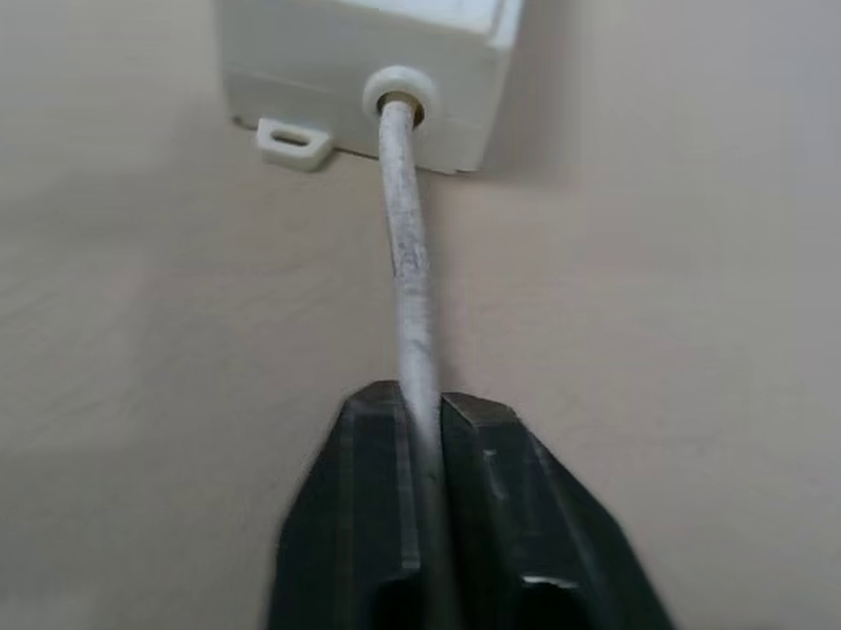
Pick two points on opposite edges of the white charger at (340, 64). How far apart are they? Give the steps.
Physical span ≈ 5.6 cm
Opposite edges: (222, 64), (508, 64)
Span in the image = 508 - 222 = 286 px
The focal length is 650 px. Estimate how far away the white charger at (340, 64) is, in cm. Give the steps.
Distance = focal length × physical span / span in the image = 650 × 5.6 / 286 = 12.7 cm
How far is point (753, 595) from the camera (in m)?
0.100
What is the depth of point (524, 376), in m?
0.115
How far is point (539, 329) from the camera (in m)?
0.121
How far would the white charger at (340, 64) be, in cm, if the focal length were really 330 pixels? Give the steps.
Distance = focal length × physical span / span in the image = 330 × 5.6 / 286 = 6.5 cm
